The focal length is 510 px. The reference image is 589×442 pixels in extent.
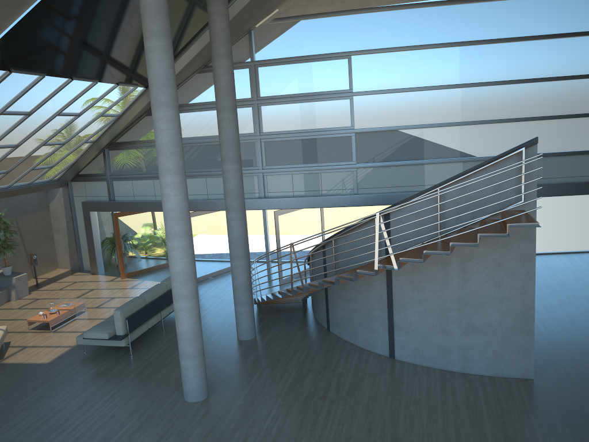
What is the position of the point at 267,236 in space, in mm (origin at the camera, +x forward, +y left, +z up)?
(13701, 734, -409)

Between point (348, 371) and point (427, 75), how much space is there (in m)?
7.53

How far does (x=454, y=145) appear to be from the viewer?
41.2 ft

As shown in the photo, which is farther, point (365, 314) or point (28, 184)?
point (28, 184)

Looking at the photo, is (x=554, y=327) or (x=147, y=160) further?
(x=147, y=160)

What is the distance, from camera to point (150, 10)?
22.3 feet

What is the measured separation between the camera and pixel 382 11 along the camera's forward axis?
12201 mm

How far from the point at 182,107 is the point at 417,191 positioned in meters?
6.57

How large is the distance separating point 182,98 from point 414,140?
6.22 metres

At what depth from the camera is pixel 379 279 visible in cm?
866

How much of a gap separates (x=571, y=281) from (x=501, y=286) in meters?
5.69

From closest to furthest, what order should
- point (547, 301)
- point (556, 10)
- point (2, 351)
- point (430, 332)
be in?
point (430, 332)
point (2, 351)
point (547, 301)
point (556, 10)

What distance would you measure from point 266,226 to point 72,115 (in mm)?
5381

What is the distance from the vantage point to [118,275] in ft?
50.7

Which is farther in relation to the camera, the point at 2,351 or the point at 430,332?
the point at 2,351

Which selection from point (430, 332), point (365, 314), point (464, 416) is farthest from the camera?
point (365, 314)

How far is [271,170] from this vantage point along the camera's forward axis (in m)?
13.3

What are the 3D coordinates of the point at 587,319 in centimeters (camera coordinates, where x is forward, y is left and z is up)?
(986, -567, -190)

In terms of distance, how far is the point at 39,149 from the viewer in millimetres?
12195

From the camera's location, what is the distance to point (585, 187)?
12198 mm

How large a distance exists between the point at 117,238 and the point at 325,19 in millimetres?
8368

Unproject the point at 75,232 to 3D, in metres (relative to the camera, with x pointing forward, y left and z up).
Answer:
(16.21, 6.95, -0.37)

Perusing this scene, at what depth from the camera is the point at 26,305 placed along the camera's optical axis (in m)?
13.2
